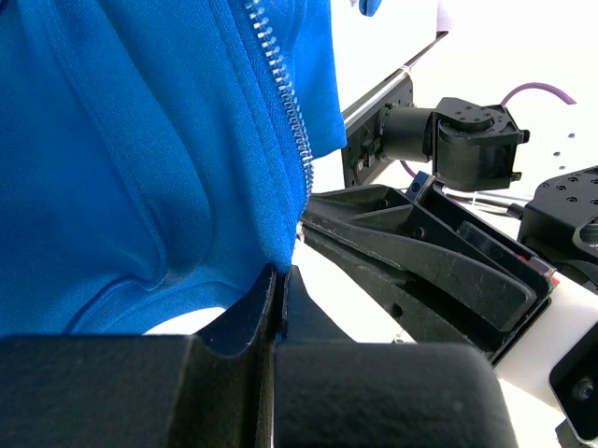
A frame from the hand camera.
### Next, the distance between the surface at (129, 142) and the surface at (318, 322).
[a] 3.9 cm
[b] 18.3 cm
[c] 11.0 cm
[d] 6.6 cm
c

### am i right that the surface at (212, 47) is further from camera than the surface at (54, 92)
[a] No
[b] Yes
a

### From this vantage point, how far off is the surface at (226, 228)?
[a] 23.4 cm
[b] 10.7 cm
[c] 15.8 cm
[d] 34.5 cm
c

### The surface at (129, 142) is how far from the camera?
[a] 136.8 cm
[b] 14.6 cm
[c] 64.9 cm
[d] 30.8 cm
b

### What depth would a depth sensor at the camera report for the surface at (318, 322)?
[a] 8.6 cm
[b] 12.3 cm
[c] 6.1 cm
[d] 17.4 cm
a

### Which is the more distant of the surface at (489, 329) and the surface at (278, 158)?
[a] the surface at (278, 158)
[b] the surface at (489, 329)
b

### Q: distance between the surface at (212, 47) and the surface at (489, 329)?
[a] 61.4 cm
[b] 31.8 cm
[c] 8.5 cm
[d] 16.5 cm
d

